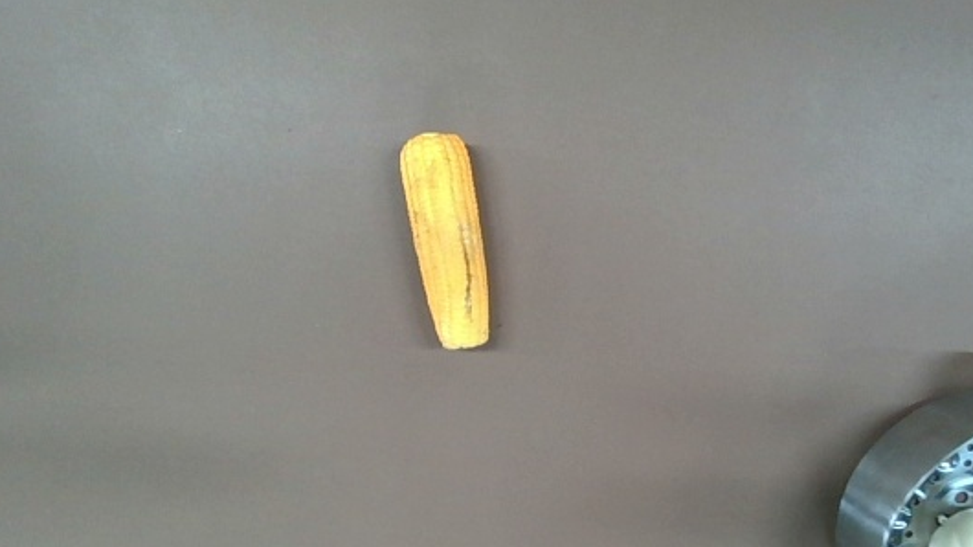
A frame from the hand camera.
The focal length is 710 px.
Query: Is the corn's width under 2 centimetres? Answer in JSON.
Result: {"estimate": false}
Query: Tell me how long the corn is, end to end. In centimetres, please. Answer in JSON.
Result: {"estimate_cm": 15.5}
